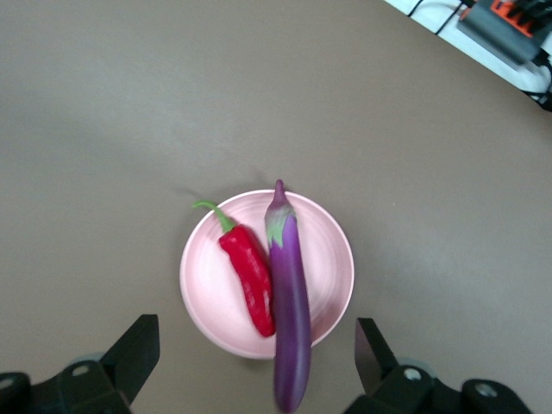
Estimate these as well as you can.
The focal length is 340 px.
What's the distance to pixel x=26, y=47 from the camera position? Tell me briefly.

Around 37.1 centimeters.

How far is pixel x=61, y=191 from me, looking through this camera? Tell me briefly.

38.7 centimeters, roughly.

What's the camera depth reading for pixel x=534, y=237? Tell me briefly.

Depth: 42.2 centimeters.

